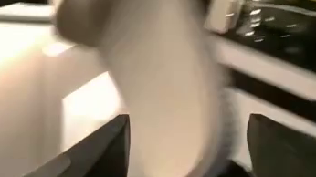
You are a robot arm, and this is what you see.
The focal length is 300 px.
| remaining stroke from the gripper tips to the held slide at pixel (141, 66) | 9 centimeters |
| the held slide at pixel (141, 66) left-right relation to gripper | left |
